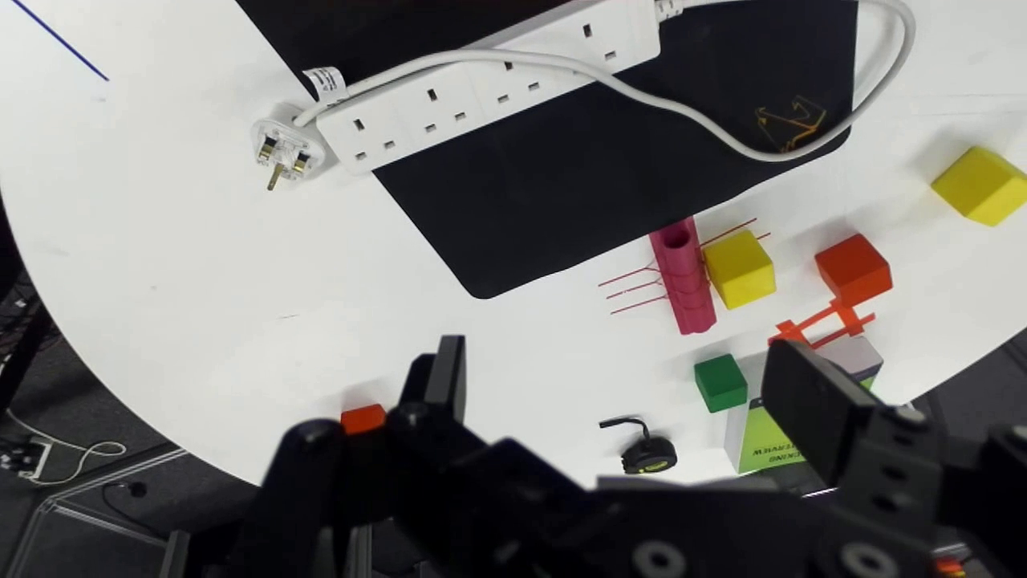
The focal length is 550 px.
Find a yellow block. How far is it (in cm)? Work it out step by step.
Location: (739, 269)
Edge pixels: (728, 235), (752, 301)
Size in the image = √((752 - 728)² + (301 - 235)²) = 70 px
Physical size ≈ 6.9 cm
Depth = focal length · physical size / size in the image = 550 · 6.9 / 70 = 54.2 cm
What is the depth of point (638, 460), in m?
0.849
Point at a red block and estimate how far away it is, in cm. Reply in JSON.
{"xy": [855, 270], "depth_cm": 56.3}
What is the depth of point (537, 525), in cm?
7.8
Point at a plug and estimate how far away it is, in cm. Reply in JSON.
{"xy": [289, 151], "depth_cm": 38.1}
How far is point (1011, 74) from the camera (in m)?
0.462
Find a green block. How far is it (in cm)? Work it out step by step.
Location: (720, 384)
Edge pixels: (713, 358), (729, 408)
Size in the image = √((729 - 713)² + (408 - 358)²) = 52 px
Physical size ≈ 6.6 cm
Depth = focal length · physical size / size in the image = 550 · 6.6 / 52 = 69.8 cm
